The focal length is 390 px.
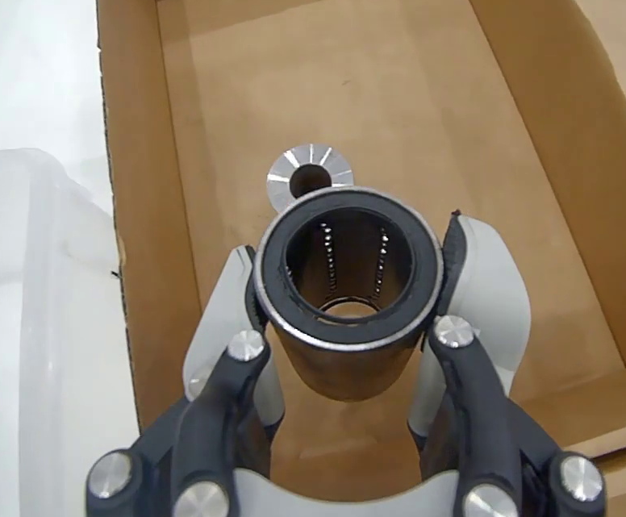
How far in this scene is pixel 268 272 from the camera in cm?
10.6

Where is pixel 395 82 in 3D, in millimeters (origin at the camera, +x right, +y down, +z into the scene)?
(48, -106, 221)

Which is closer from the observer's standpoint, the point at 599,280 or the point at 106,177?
the point at 599,280

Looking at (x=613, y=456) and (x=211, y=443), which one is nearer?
(x=211, y=443)

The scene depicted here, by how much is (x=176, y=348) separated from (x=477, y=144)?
18.4 cm

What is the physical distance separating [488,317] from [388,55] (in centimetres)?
19.4

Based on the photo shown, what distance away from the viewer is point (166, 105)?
0.24 m

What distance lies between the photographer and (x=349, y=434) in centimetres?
18.4

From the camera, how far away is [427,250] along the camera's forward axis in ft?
0.34

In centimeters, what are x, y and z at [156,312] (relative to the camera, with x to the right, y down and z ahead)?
(-6.5, 2.2, 17.0)

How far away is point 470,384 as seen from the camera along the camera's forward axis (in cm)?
7.4

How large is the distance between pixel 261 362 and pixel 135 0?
244mm

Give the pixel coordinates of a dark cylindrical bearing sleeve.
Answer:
[348,298]

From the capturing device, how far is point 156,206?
19.6 cm

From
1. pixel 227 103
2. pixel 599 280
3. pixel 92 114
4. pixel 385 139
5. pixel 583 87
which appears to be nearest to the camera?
pixel 583 87

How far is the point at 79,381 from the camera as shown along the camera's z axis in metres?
0.14

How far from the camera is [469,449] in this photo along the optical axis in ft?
0.21

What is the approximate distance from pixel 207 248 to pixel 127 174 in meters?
0.06
